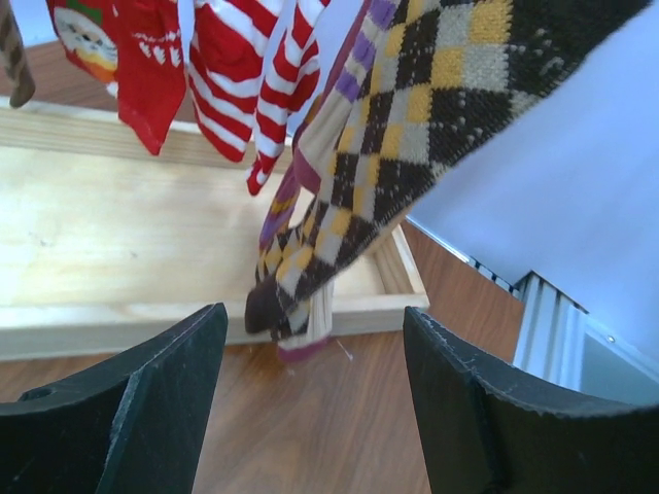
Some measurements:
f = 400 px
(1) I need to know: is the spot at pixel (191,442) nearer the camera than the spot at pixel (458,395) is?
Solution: no
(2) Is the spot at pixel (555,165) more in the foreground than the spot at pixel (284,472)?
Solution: no
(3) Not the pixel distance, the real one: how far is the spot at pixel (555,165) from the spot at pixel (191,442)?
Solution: 50.4 cm
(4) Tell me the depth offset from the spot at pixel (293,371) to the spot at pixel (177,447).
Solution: -26.8 cm
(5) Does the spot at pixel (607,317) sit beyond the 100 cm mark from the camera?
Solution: no
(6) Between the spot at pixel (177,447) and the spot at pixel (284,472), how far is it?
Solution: 25.0 cm
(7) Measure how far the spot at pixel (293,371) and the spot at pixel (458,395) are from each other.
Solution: 30.4 cm
